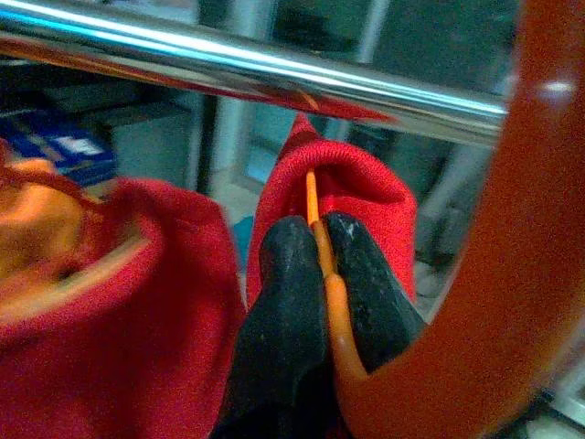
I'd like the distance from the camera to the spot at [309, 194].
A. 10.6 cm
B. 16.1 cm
A. 10.6 cm
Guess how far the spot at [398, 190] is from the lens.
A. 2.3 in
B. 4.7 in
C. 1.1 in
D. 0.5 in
B. 4.7 in
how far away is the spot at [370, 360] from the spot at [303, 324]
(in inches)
0.5 in
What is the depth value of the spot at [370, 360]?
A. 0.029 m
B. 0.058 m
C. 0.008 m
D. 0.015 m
B. 0.058 m
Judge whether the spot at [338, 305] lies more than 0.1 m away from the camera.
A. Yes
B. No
B. No
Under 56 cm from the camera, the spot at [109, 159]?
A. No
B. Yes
A. No
